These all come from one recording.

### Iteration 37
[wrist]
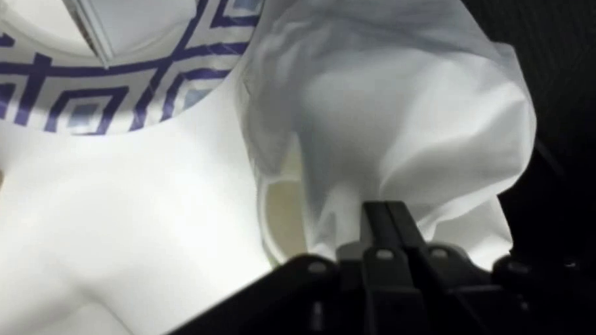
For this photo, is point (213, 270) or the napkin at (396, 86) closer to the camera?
napkin at (396, 86)
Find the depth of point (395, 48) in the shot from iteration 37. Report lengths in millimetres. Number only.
166

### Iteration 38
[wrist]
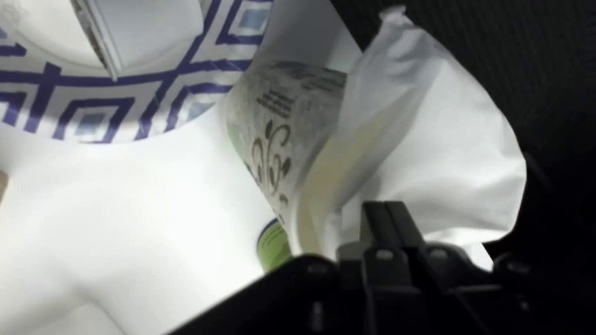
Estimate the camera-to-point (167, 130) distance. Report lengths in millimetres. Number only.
225
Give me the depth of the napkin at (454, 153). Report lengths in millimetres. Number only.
166
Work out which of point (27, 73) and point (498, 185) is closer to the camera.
point (498, 185)
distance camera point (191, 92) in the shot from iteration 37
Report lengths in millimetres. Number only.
215
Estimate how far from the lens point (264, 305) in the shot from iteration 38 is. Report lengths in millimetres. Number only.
104
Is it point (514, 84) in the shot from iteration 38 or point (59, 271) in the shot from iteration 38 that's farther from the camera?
point (514, 84) in the shot from iteration 38
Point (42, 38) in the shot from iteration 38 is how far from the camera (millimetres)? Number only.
221
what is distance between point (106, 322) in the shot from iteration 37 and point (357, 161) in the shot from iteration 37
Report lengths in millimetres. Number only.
203
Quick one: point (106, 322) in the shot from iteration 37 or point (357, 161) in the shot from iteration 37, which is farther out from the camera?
point (106, 322) in the shot from iteration 37
